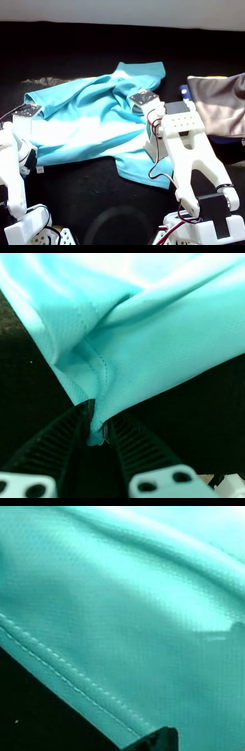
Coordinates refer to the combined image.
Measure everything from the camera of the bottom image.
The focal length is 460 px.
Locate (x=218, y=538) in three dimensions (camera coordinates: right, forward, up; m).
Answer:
(0.029, 0.142, 0.028)

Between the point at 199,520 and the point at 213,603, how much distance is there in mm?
27

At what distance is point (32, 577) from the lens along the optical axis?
0.159 meters

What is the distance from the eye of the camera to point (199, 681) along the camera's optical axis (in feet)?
0.537

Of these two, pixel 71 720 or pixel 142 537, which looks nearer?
pixel 142 537

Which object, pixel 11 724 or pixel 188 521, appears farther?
pixel 11 724

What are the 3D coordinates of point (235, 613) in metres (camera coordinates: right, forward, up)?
(0.037, 0.151, 0.005)

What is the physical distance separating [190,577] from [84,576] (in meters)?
0.034

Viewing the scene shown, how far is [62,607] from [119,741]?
0.181 ft

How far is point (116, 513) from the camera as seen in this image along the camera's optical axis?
0.475ft

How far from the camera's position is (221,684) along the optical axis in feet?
0.534

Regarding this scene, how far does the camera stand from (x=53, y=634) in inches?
6.65

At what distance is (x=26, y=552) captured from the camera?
0.155 metres

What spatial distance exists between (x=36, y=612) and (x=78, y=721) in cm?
4.9

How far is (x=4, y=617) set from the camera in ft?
0.565

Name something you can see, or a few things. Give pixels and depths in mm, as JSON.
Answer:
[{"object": "turquoise shirt", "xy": [173, 584], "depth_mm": 152}]

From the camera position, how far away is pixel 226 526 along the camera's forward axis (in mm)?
141
